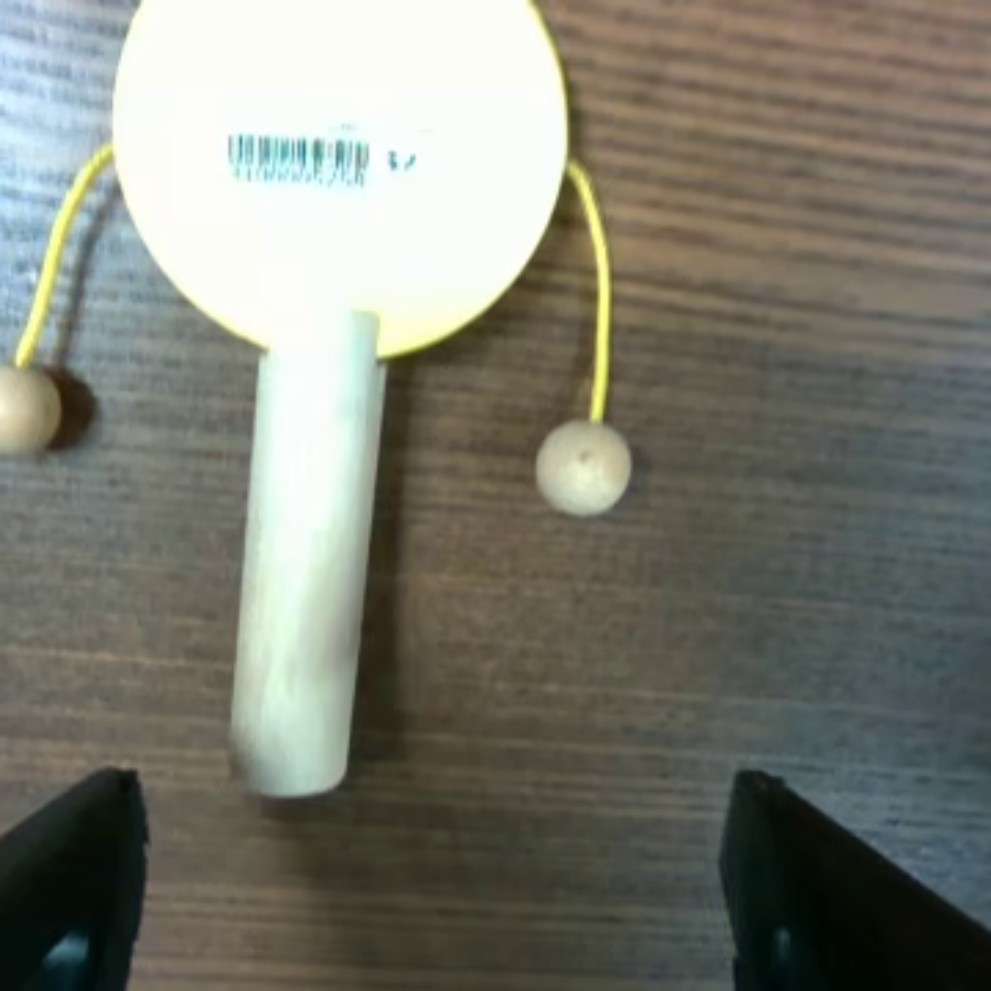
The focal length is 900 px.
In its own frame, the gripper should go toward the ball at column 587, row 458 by 0.8 inches to the right and 1.1 inches up.
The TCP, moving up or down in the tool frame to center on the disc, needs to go 2.6 inches up.
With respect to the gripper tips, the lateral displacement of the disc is 0.4 inches to the left.
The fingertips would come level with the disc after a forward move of 1.5 inches.
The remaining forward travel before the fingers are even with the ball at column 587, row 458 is 1.3 inches.
